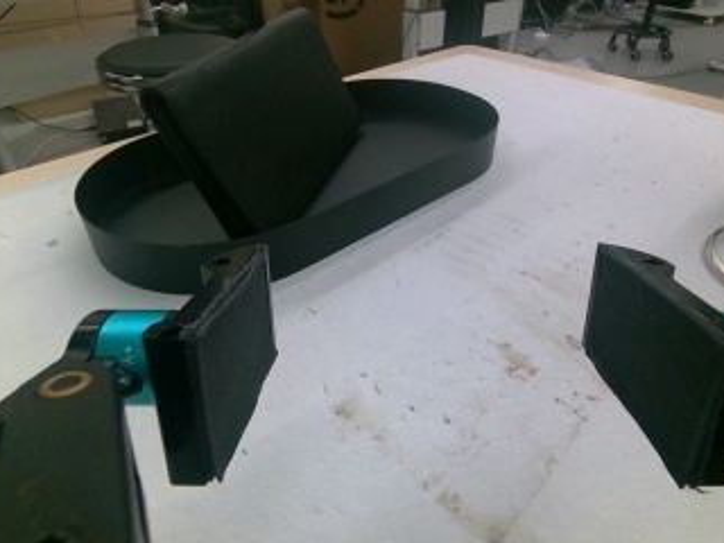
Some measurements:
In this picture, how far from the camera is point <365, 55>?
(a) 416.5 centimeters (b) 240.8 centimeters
b
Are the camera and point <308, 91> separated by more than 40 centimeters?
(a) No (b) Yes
a
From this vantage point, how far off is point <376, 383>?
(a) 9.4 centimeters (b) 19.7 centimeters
b
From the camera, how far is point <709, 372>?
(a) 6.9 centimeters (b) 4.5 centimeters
a
